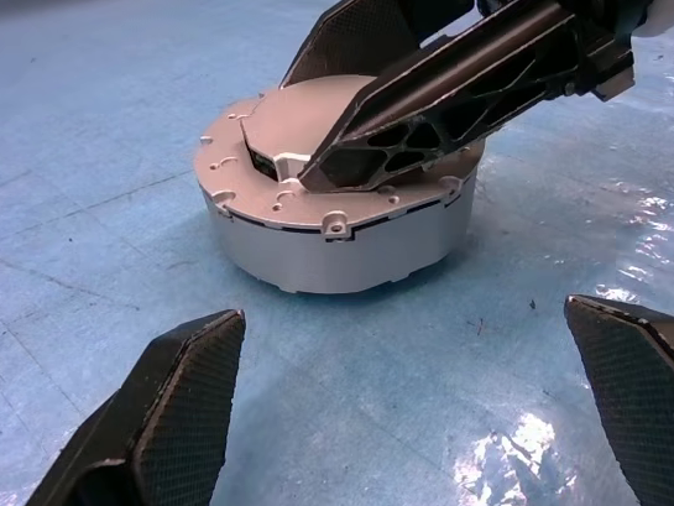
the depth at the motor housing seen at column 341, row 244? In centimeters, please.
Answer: Maybe 12.8 cm.
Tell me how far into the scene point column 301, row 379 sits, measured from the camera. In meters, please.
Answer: Depth: 0.129 m.
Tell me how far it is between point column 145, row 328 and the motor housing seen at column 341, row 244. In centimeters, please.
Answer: Close to 6.5 cm.
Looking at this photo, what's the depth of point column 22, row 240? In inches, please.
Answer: Approximately 7.0 in.
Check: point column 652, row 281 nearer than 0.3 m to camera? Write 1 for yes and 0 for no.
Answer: 1
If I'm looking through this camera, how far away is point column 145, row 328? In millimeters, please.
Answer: Approximately 145 mm.
